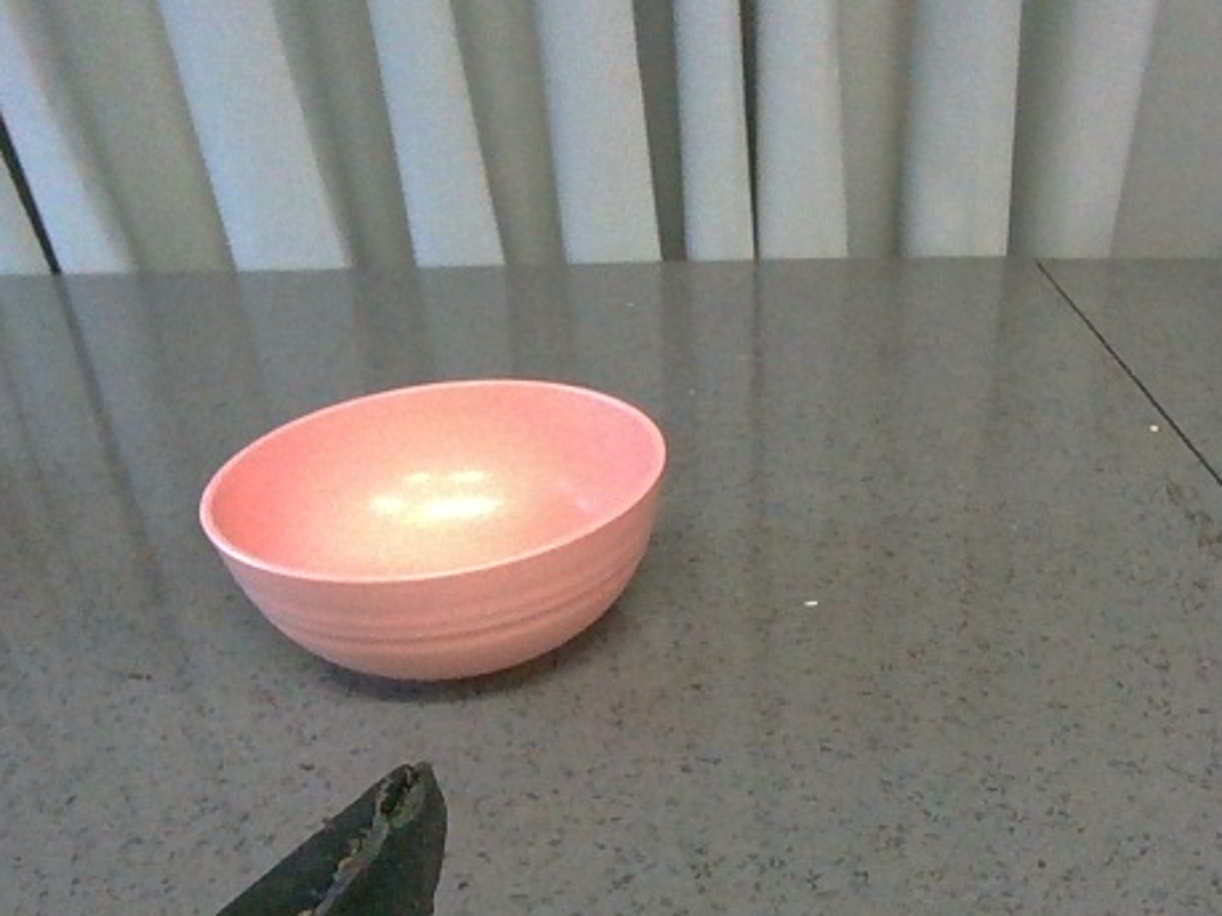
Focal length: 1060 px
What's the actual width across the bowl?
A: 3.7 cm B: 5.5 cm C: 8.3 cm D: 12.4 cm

D: 12.4 cm

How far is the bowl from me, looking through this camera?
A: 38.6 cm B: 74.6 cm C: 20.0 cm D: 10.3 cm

A: 38.6 cm

